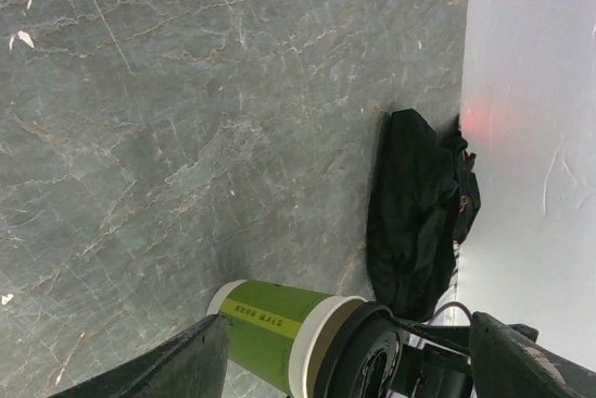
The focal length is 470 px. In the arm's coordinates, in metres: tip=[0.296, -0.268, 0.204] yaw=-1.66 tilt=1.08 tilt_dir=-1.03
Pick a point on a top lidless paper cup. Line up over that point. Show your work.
Top lidless paper cup: pixel (276, 314)
Where the gripper would land: (44, 232)
Error right in the image ≈ 0.107 m
Error up in the image ≈ -0.076 m
Image right, in the arm's axes = (cos(yaw), sin(yaw)) = (cos(-1.66), sin(-1.66)) = (-0.089, -0.996)
Image up, in the arm's axes = (-sin(yaw), cos(yaw)) = (0.996, -0.089)
Move = error right * image right + error up * image up = 0.107 * (-0.089, -0.996) + (-0.076) * (0.996, -0.089) = (-0.085, -0.100) m
New position = tip + move = (0.296, -0.268) + (-0.085, -0.100) = (0.211, -0.368) m
Length of the move = sqrt((-0.085)^2 + (-0.100)^2) = 0.131 m
Lined up before the move (within 0.02 m)? 0.131 >= 0.02, so no
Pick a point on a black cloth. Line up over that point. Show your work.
Black cloth: pixel (423, 209)
Where the gripper would land: (44, 232)
Error right in the image ≈ 0.375 m
Error up in the image ≈ -0.055 m, ignoring height (the point only appears above the landing spot because of the viewpoint)
Image right, in the arm's axes = (cos(yaw), sin(yaw)) = (cos(-1.66), sin(-1.66)) = (-0.089, -0.996)
Image up, in the arm's axes = (-sin(yaw), cos(yaw)) = (0.996, -0.089)
Move = error right * image right + error up * image up = 0.375 * (-0.089, -0.996) + (-0.055) * (0.996, -0.089) = (-0.088, -0.369) m
New position = tip + move = (0.296, -0.268) + (-0.088, -0.369) = (0.208, -0.637) m
Length of the move = sqrt((-0.088)^2 + (-0.369)^2) = 0.379 m
Lined up before the move (within 0.02 m)? 0.379 >= 0.02, so no
